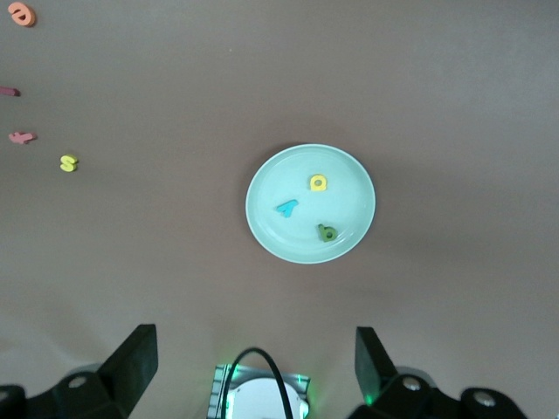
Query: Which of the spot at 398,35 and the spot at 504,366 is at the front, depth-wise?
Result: The spot at 398,35.
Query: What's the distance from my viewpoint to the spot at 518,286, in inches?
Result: 23.8 inches.
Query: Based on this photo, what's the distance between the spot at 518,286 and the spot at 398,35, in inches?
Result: 19.1 inches.
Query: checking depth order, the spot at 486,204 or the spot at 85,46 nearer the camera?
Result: The spot at 85,46.
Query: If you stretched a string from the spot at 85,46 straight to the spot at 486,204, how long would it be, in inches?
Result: 25.2 inches.
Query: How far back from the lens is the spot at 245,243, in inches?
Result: 22.5 inches.
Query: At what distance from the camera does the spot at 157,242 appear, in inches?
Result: 22.5 inches.
